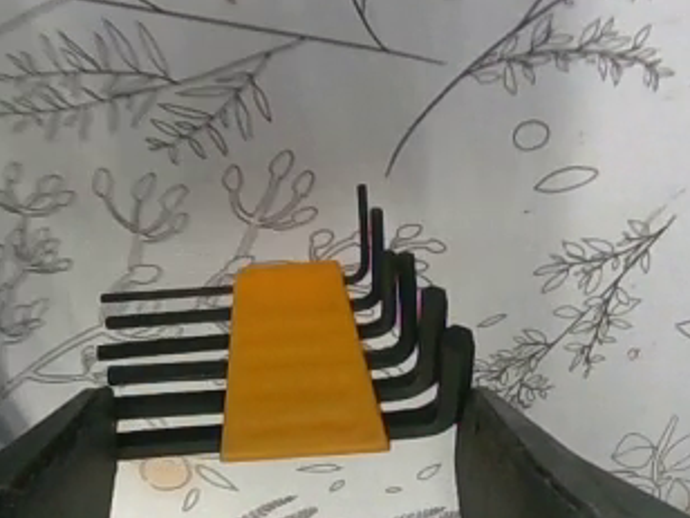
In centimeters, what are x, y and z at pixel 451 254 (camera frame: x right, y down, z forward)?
(2.0, -0.1, 16.9)

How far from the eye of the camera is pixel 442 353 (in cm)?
13.3

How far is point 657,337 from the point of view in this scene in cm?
18.1

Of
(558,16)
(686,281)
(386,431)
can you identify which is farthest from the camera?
(686,281)

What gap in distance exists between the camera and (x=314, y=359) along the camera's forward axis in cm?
13.1

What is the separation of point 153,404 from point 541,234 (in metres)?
0.08

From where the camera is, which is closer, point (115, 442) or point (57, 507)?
point (57, 507)

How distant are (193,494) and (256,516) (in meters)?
0.01

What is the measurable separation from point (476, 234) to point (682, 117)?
0.136 feet

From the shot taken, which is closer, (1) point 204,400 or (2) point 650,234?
(1) point 204,400

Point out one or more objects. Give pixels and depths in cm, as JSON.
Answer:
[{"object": "orange holder", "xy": [301, 353], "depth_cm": 13.2}]

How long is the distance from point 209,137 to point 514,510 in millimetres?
83

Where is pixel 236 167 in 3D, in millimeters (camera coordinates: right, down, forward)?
(-20, -16, 159)

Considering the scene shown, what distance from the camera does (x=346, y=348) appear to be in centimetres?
13.2

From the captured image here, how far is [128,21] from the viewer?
0.481ft

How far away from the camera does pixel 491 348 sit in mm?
179

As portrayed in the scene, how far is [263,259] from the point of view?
166 millimetres

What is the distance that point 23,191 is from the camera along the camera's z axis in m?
0.16
